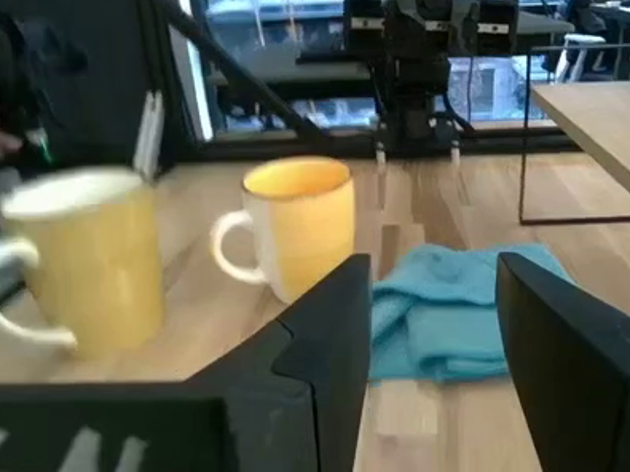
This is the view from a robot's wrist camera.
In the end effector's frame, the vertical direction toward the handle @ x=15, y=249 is down.
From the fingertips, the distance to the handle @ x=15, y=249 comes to 12 inches.
